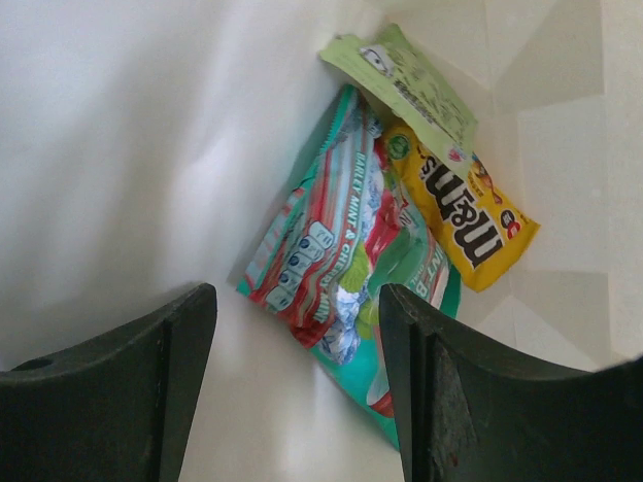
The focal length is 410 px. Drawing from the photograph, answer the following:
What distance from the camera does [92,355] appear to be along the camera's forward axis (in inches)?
3.09

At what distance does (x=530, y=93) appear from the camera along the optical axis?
0.226m

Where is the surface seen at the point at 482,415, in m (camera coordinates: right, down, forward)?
(0.026, 0.028, 0.064)

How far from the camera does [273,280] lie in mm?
172

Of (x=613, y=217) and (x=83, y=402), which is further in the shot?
(x=613, y=217)

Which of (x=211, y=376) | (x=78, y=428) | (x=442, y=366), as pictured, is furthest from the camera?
(x=211, y=376)

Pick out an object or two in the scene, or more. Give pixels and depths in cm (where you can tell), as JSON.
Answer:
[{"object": "teal packet", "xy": [345, 262]}, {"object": "light green packet", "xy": [402, 81]}, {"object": "yellow packet", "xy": [464, 215], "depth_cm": 23.6}]

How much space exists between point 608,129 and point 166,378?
23.6cm

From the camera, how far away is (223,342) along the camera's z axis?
16.2 centimetres

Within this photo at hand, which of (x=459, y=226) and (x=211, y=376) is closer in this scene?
(x=211, y=376)

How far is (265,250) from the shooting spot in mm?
171

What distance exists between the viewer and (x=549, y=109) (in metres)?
0.223

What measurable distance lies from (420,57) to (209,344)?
0.198 metres

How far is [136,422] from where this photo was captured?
0.079 m

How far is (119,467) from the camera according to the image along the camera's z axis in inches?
2.92

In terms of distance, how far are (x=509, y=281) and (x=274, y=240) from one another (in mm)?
179

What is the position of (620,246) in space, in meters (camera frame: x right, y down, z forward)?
(0.166, 0.003, 0.222)

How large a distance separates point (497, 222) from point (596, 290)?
0.071m
